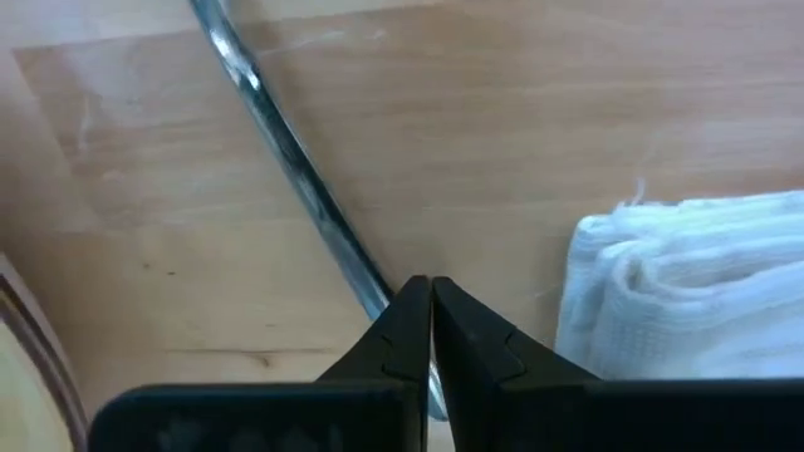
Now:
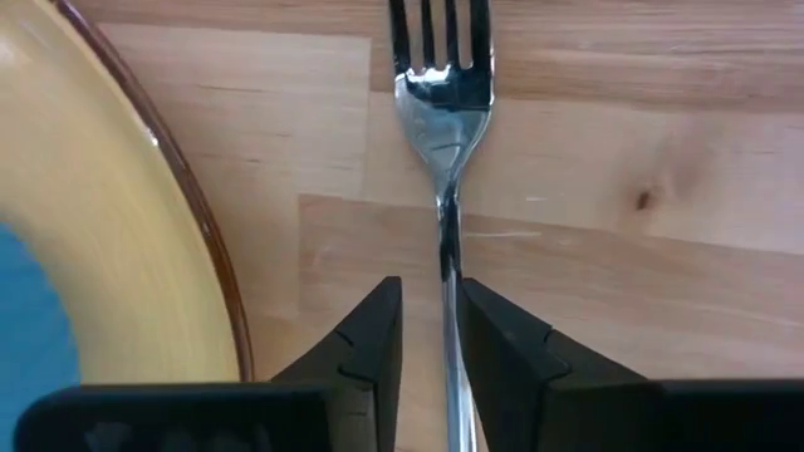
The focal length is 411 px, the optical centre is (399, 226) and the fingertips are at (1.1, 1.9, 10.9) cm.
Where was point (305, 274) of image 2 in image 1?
[79, 166]
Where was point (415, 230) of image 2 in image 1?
[188, 66]
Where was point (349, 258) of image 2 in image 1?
[123, 130]
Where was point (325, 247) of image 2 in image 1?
[85, 124]
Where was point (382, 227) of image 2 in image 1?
[143, 73]
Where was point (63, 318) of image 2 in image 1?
out of view
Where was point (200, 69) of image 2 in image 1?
out of view
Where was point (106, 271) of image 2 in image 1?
out of view
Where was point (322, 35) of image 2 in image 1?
out of view
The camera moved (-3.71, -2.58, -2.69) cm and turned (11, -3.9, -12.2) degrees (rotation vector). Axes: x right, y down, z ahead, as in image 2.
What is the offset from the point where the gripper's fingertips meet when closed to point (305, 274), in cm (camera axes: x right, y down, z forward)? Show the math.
In image 1: (79, 166)
Lens distortion: small
Corrected for the turn = (79, 166) rotated by (-11, 3.9, 12.2) degrees = (138, 187)
Parallax in x = 138 - 305 = -167 px
Pixels from centre = 138 - 399 = -261 px
Depth = (focal length * move right - pixels from centre * move ahead) / parallax = (411 * (-3.71) - (-261) * (-2.69)) / (-167) = (-1524.81 - 702.09) / (-167) = -2226.9 / (-167) = 13.3 cm
Right of the camera = (x - centre x) * depth / focal length = (305 - 399) * 13.3 / 411 = -3.0 cm
Down from the camera = (y - centre y) * depth / focal length = (274 - 226) * 13.3 / 411 = 1.6 cm
From the fingertips = (right, down, depth) - fingertips = (-3.0, 1.6, 13.3) - (1.1, 1.9, 10.9) = (-4.1, -0.3, 2.4) cm
Would the fingertips close on that exact spot? no
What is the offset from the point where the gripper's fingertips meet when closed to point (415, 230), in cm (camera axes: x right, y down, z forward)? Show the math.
In image 1: (188, 66)
Lens distortion: small
Corrected for the turn = (188, 66) rotated by (-11, 3.9, 12.2) degrees = (260, 120)
Parallax in x = 260 - 415 = -155 px
Pixels from centre = 260 - 399 = -139 px
Depth = (focal length * move right - pixels from centre * move ahead) / parallax = (411 * (-3.71) - (-139) * (-2.69)) / (-155) = (-1524.81 - 373.91) / (-155) = -1898.72 / (-155) = 12.2 cm
Right of the camera = (x - centre x) * depth / focal length = (415 - 399) * 12.2 / 411 = 0.5 cm
Down from the camera = (y - centre y) * depth / focal length = (230 - 226) * 12.2 / 411 = 0.1 cm
From the fingertips = (right, down, depth) - fingertips = (0.5, 0.1, 12.2) - (1.1, 1.9, 10.9) = (-0.6, -1.8, 1.3) cm
Would the fingertips close on that exact spot? no
